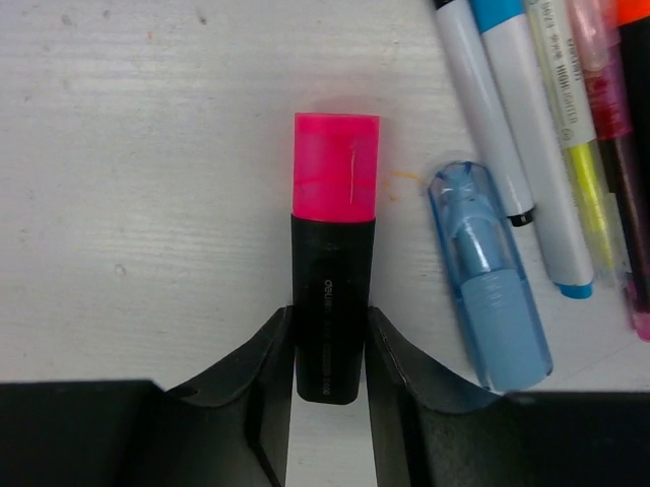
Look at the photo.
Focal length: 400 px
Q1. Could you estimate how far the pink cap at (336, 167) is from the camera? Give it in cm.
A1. 11.5 cm

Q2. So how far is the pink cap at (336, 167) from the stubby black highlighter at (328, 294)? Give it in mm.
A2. 40 mm

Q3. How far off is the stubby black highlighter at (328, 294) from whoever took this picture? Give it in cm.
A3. 12.9 cm

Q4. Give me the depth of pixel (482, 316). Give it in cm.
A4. 13.6 cm

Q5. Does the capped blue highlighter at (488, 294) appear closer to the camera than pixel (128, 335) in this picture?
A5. yes

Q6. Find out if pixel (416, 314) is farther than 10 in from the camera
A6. no

